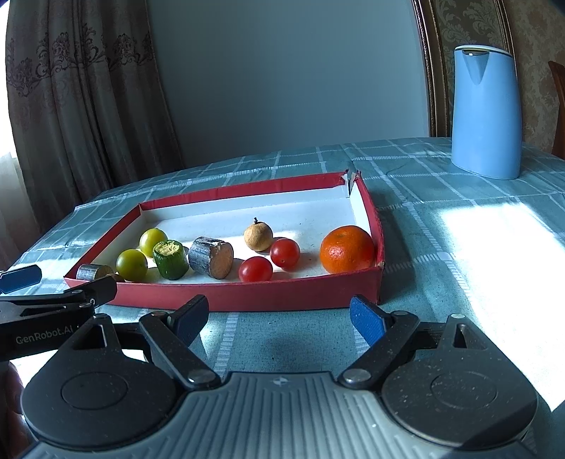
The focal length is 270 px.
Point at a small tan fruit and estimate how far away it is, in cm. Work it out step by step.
Location: (258, 235)
Edge pixels: (250, 248), (268, 225)
Size in the image = √((268 - 250)² + (248 - 225)²) = 29 px
Actual size ≈ 2.9 cm
Distance from the camera = focal length · actual size / size in the image = 270 · 2.9 / 29 = 27.0 cm
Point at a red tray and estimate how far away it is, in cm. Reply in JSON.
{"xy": [247, 298], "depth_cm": 18.1}
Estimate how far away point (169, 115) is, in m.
1.19
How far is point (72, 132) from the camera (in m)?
0.69
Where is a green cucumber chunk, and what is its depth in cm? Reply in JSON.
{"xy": [170, 259], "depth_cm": 23.7}
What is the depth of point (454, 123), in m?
0.38
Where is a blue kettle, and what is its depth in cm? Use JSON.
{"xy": [486, 113], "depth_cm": 29.5}
